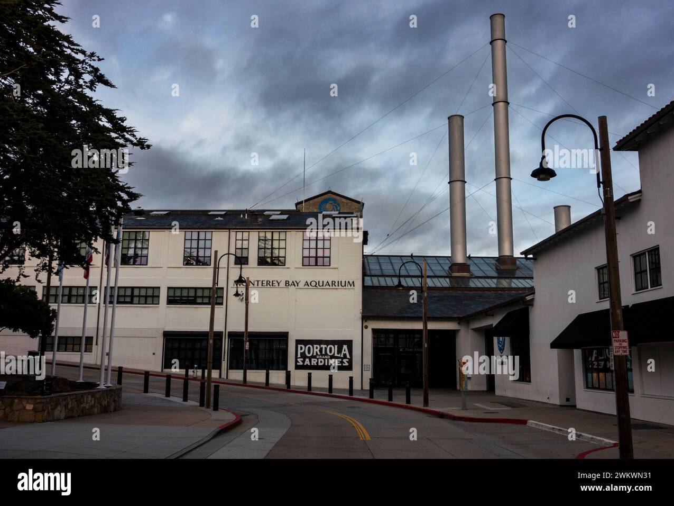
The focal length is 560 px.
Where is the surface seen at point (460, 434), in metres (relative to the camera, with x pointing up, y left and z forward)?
(-5.23, -3.55, 16.09)

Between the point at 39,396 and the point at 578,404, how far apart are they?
63.7ft

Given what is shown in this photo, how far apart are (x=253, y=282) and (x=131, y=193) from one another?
73.5ft

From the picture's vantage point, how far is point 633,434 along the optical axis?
15.0 meters

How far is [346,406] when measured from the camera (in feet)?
83.2

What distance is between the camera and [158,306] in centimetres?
4057

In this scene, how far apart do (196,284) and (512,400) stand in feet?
77.4

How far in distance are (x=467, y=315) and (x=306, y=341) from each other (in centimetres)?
1134

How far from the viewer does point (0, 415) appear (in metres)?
15.5

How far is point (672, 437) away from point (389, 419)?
8.76 metres

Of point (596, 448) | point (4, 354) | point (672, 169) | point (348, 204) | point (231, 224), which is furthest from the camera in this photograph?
point (348, 204)

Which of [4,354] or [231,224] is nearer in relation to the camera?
[4,354]

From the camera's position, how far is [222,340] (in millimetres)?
39715

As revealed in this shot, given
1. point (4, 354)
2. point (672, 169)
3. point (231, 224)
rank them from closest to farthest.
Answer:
point (672, 169), point (4, 354), point (231, 224)

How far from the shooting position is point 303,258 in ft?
135

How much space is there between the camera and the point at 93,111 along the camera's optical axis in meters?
17.6

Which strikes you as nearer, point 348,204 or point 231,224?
point 231,224

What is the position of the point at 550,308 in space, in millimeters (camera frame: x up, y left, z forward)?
(-2450, -9445, 24791)

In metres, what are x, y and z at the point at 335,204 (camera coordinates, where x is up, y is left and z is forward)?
(5.13, 0.17, 58.50)

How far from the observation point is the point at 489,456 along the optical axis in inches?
477

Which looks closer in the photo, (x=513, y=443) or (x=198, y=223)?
(x=513, y=443)

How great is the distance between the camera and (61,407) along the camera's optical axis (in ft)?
54.1

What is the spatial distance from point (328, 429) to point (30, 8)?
14843mm
